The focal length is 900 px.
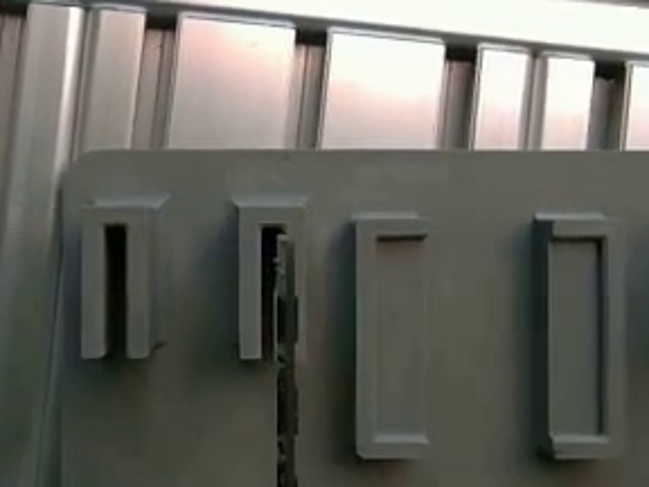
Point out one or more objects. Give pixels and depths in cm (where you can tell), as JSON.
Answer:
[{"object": "holder block", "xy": [260, 280], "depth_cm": 20.8}, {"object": "ram", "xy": [285, 368]}]

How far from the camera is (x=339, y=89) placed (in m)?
0.233

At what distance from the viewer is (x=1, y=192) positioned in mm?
223

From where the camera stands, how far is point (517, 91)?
23.9 centimetres

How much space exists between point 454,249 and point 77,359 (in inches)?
3.90

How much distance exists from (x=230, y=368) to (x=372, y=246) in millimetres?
47

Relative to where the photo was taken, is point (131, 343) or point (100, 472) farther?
point (100, 472)

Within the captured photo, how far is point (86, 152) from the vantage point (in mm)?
220

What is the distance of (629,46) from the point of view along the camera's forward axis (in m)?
0.241

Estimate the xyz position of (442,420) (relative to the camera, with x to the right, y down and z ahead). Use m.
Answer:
(0.029, 0.044, 0.232)

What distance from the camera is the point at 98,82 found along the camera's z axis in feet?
0.739

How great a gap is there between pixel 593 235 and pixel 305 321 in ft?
0.239

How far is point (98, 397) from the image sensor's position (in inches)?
8.78

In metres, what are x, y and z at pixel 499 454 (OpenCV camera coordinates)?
(0.043, 0.053, 0.234)

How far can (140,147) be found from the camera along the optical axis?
8.96 inches

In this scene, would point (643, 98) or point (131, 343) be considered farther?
point (643, 98)

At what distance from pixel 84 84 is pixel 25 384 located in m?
0.079
